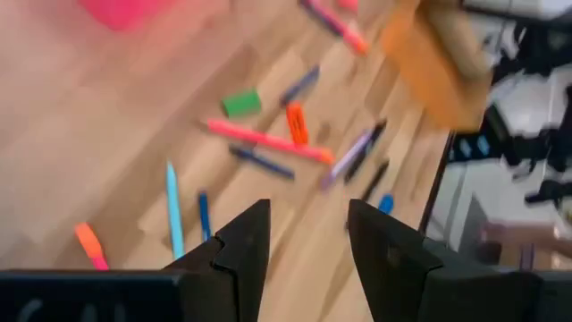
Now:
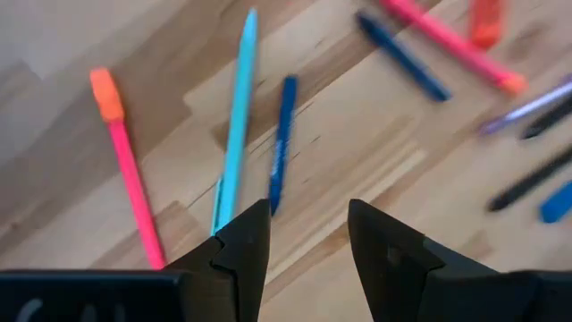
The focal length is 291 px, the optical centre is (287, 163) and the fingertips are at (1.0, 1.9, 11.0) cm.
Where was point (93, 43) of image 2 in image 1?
[74, 209]
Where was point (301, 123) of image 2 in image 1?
[214, 217]
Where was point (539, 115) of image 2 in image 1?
[348, 167]
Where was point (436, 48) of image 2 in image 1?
[278, 151]
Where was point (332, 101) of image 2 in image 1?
[230, 198]
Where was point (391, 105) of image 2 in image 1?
[264, 189]
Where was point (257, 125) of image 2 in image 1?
[189, 226]
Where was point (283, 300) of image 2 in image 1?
out of view
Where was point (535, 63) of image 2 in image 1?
[333, 141]
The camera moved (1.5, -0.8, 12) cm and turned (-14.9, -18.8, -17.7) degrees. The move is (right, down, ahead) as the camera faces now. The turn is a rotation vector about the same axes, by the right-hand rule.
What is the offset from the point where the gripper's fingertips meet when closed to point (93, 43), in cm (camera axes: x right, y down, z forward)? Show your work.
Match in image 1: (74, 209)
Lens distortion: small
With the camera's turn undone = (74, 209) rotated by (14.9, 18.8, 17.7) degrees = (200, 88)
Parallax in x = 200 − 93 = 107 px
Pixels from centre = 200 − 287 = -87 px
Depth = (focal length × move right − pixels from centre × move ahead) ÷ parallax = (291 × 1.5 − (-87) × 12) ÷ 107 = (436.5 − (-1044)) ÷ 107 = 1480.5 ÷ 107 = 13.8 cm
Right of the camera ≈ -9.4 cm
Down from the camera ≈ -5.8 cm
From the fingertips = (right, down, depth) − fingertips = (-9.4, -5.8, 13.8) − (1.0, 1.9, 11.0) = (-10.4, -7.7, 2.8) cm
Is that point where the fingertips would close? no
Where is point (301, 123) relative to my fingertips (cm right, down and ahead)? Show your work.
Match in image 1: (214, 217)
Lens distortion: small, but the parallax is too slight for a reliable depth
Depth ≈ 18.0 cm
Right of the camera = (x − centre x) × depth ÷ focal length = (301 − 287) × 18.0 ÷ 291 = 0.9 cm
Down from the camera = (y − centre y) × depth ÷ focal length = (123 − 163) × 18.0 ÷ 291 = -2.5 cm
From the fingertips = (right, down, depth) − fingertips = (0.9, -2.5, 18.0) − (1.0, 1.9, 11.0) = (-0.1, -4.4, 7.0) cm
Is that point where the fingertips would close? no
